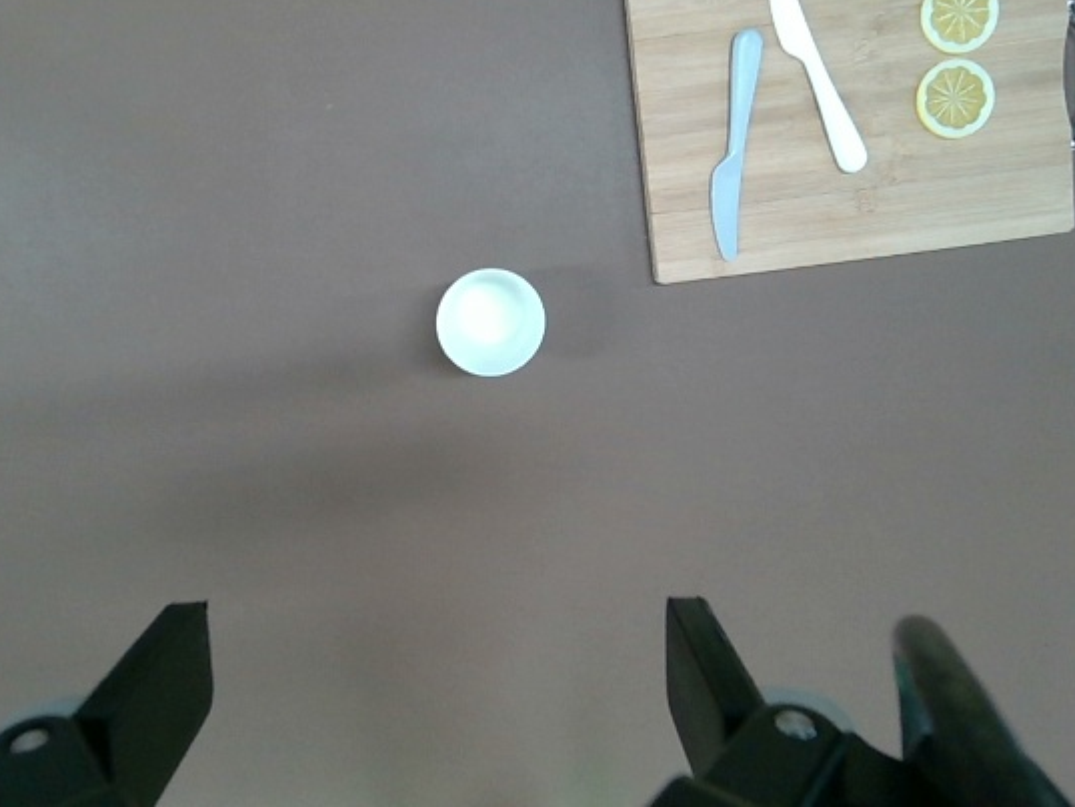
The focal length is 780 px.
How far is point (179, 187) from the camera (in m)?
0.62
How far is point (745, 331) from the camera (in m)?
0.63
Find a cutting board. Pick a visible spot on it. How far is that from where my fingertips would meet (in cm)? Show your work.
Where the fingertips would meet: at (437, 611), depth ~ 16.4 cm
Cutting board: at (993, 185), depth ~ 60.5 cm
Ahead = object depth - fingertip depth = 60.5 - 16.4 = 44.1 cm
Right of the fingertips ~ 40.8 cm
Down from the fingertips ~ -17.3 cm
Distance = sqrt(ahead**2 + right**2 + down**2) = sqrt(44.1**2 + 40.8**2 + (-17.3)**2) = 62.5 cm
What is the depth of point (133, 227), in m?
0.62
